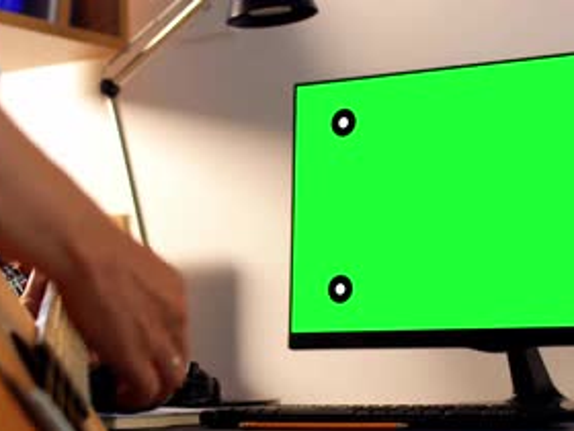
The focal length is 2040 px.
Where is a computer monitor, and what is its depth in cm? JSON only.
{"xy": [519, 208], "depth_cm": 243.2}
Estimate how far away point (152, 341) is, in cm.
160.0
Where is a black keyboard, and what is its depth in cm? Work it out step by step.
Position in the image: (378, 419)
Opposite edges: (201, 419), (558, 415)
Apparent size = sqrt((558 - 201)**2 + (419 - 415)**2) = 357 px
Actual size ~ 38.9 cm
Depth = focal length * actual size / apparent size = 2040 * 38.9 / 357 = 222.3 cm
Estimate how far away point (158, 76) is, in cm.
297.6
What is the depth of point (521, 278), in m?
2.42
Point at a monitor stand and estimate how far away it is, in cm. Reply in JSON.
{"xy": [548, 393], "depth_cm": 244.3}
